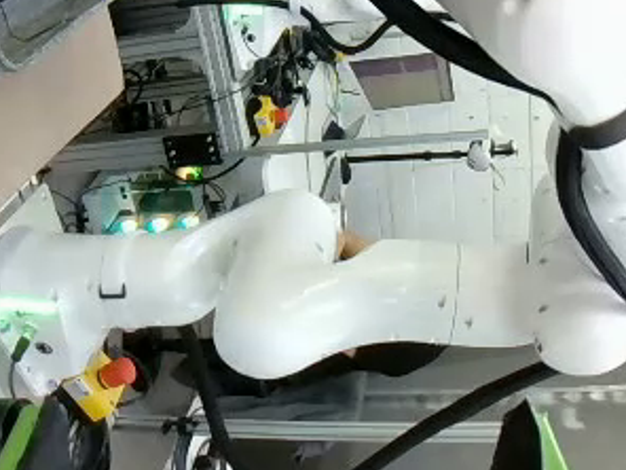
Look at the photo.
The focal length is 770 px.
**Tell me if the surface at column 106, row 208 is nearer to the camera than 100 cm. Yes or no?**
no

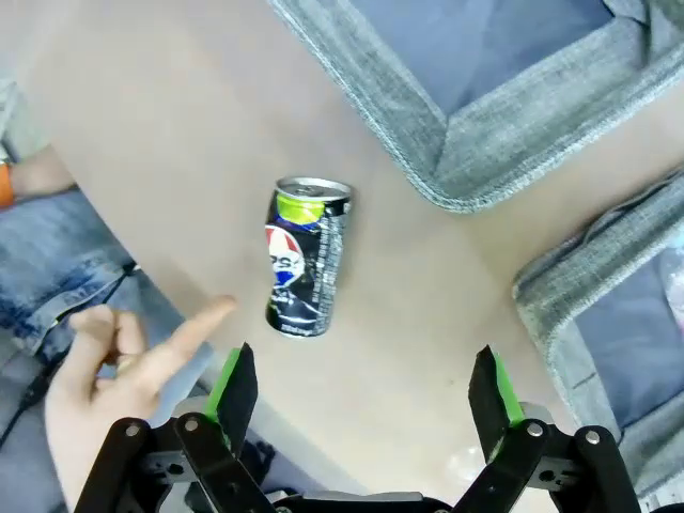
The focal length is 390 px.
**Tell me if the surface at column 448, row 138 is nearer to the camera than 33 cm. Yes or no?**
yes

